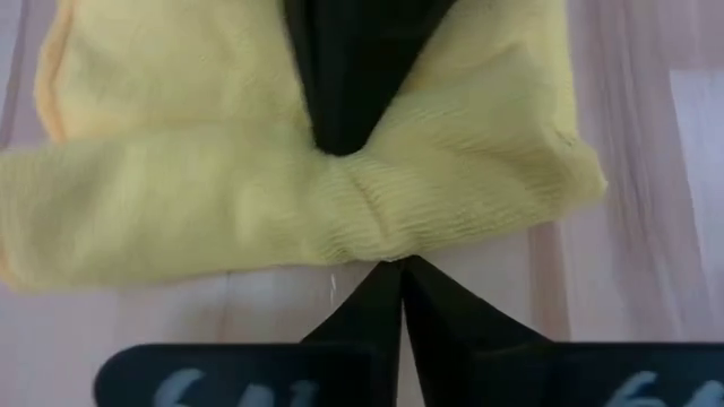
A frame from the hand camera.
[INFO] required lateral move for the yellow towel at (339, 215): left
